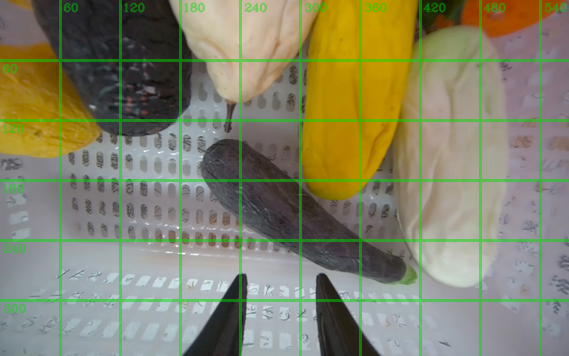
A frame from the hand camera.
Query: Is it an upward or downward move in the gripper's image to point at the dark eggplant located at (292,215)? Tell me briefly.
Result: I'd say up.
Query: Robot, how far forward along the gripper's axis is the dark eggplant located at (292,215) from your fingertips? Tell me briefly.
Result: 3.0 centimetres in the pointing direction.
